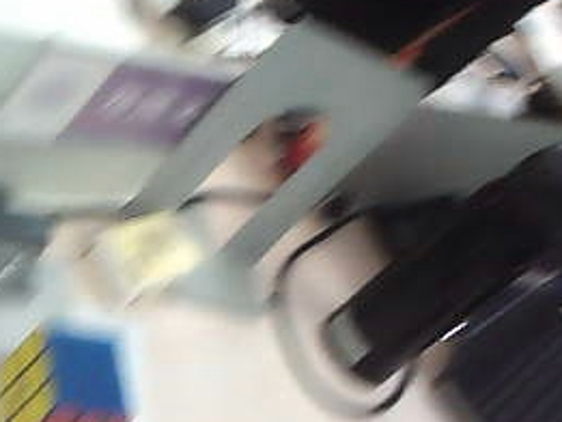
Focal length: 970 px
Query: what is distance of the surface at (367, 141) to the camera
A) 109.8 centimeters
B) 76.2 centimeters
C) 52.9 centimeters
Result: B) 76.2 centimeters
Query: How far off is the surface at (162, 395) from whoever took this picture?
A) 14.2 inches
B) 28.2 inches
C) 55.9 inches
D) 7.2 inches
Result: B) 28.2 inches
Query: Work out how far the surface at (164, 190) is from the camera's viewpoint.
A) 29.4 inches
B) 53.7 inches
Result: A) 29.4 inches
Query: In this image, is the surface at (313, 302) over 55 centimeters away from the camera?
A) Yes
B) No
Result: A) Yes
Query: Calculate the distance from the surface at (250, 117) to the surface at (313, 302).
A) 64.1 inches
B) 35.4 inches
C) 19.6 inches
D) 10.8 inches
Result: D) 10.8 inches
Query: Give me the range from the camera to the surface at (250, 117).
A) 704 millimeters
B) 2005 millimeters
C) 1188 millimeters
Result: A) 704 millimeters
